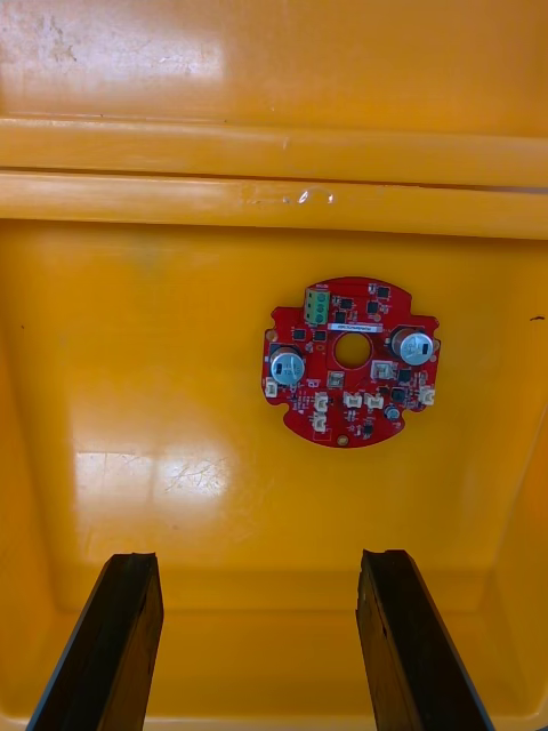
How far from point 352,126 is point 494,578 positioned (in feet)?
0.985

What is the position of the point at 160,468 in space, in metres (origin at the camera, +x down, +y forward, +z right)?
(0.068, 0.266, -0.061)

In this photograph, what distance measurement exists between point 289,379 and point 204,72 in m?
0.140

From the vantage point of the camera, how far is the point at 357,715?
0.267 metres

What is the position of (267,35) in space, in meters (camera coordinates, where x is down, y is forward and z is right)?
(-0.133, 0.186, 0.002)

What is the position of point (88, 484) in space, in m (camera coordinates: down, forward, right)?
(0.079, 0.270, -0.106)

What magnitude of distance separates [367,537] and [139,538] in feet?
0.481

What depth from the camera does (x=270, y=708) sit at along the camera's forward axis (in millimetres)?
269

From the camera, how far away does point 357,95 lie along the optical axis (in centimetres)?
19.4

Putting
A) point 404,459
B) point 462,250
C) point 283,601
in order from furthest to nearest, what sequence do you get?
point 283,601 > point 404,459 > point 462,250

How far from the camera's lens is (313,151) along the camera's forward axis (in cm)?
14.3

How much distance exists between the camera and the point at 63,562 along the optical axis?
0.965 feet

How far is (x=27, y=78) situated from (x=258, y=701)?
35.5 centimetres

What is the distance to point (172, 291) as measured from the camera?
0.225m

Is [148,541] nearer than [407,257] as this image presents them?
No

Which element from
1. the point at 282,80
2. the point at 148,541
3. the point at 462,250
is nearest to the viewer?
the point at 282,80

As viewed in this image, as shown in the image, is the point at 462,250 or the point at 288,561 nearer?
the point at 462,250

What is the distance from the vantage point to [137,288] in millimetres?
224

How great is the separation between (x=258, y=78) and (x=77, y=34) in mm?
77

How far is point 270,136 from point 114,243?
0.348ft

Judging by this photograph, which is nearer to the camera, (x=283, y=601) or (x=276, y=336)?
(x=276, y=336)

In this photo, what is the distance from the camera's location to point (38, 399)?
248 mm

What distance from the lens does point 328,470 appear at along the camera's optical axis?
0.268m
